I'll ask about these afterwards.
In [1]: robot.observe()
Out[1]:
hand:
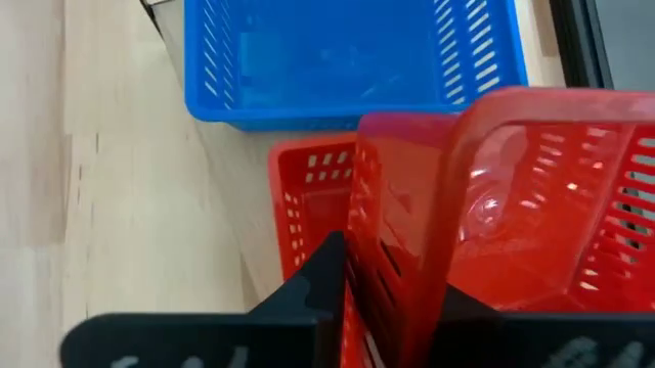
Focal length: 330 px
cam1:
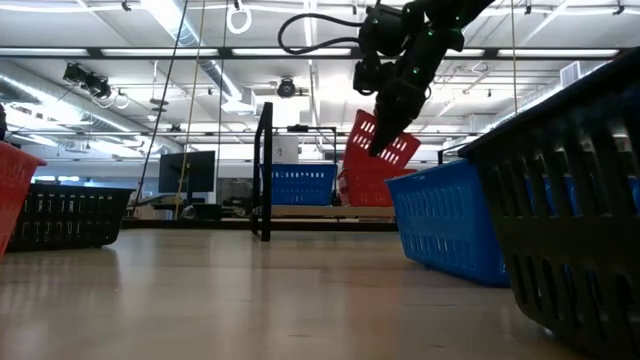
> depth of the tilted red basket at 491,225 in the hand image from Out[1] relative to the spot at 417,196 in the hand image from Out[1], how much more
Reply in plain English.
With the spot at 417,196 in the hand image from Out[1] set to zero depth, the tilted red basket at 491,225 in the hand image from Out[1] sits at 8.7 centimetres.
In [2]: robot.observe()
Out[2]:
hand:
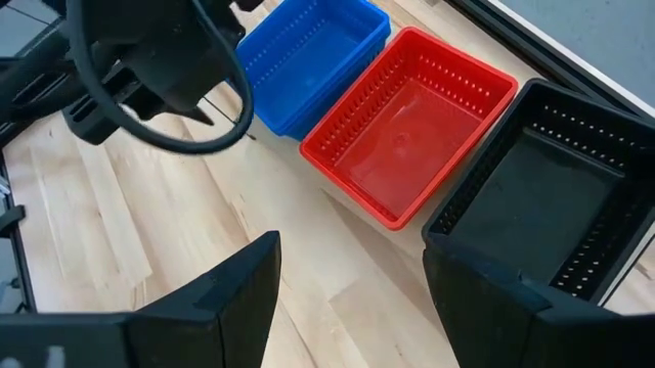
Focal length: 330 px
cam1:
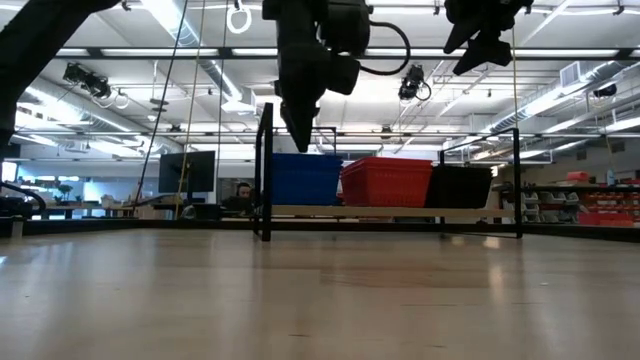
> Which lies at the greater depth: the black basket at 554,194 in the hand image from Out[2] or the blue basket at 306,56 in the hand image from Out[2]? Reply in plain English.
Of the black basket at 554,194 in the hand image from Out[2] and the blue basket at 306,56 in the hand image from Out[2], the camera is farther from the blue basket.
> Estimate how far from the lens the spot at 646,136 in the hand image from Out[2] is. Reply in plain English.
The distance between the camera and the spot at 646,136 in the hand image from Out[2] comes out to 23.7 centimetres.
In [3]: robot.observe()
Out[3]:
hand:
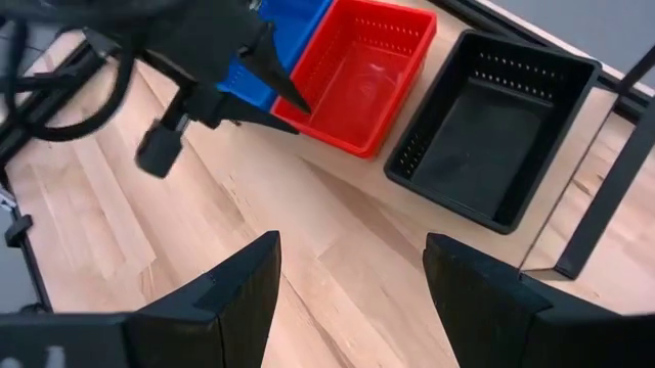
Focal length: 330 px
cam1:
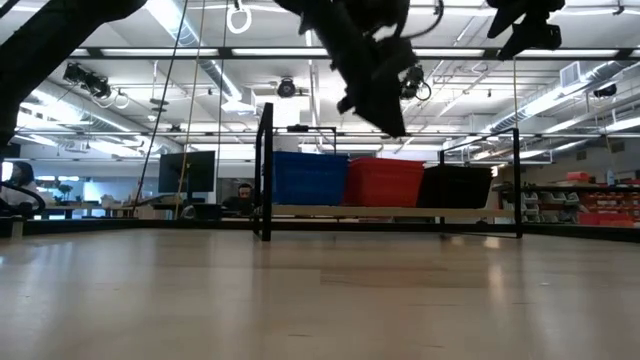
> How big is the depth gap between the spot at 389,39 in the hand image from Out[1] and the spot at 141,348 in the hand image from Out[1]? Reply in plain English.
The depth of the spot at 389,39 in the hand image from Out[1] minus the depth of the spot at 141,348 in the hand image from Out[1] comes out to 19.3 centimetres.
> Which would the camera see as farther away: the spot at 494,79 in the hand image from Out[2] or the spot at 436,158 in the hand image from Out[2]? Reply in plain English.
Measured from the camera, the farther of the spot at 494,79 in the hand image from Out[2] and the spot at 436,158 in the hand image from Out[2] is the spot at 436,158 in the hand image from Out[2].
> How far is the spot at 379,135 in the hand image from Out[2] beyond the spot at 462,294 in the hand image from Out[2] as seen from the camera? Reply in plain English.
The depth gap between the spot at 462,294 in the hand image from Out[2] and the farther spot at 379,135 in the hand image from Out[2] is 26.6 centimetres.
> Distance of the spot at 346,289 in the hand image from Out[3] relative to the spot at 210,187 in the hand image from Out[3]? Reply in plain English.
The real-world distance between the spot at 210,187 in the hand image from Out[3] and the spot at 346,289 in the hand image from Out[3] is approximately 24.9 centimetres.
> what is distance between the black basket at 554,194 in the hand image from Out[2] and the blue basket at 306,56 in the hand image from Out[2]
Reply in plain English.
The distance from the black basket at 554,194 in the hand image from Out[2] to the blue basket at 306,56 in the hand image from Out[2] is 30.0 centimetres.
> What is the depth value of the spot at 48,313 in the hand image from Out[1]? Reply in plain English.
The scene depth at the spot at 48,313 in the hand image from Out[1] is 20.9 centimetres.
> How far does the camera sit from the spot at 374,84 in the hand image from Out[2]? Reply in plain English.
The spot at 374,84 in the hand image from Out[2] is at a depth of 32.7 centimetres.
